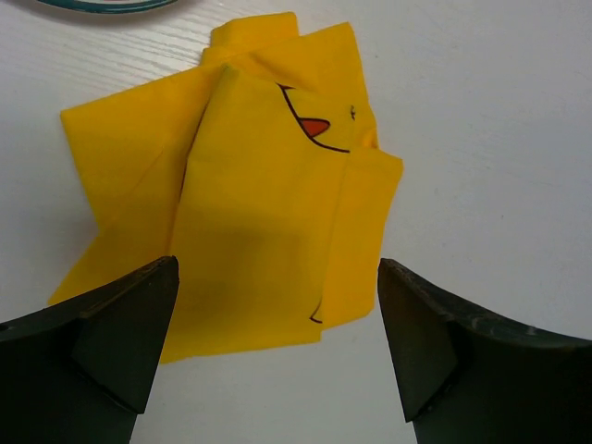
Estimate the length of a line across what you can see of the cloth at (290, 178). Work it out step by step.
Real span ≈ 21.5 cm
Edge pixels: (92, 205), (402, 163)
Span in pixels = √((402 − 92)² + (205 − 163)²) = 313 px
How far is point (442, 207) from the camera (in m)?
0.32
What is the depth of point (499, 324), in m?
0.08
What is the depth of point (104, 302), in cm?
9.5
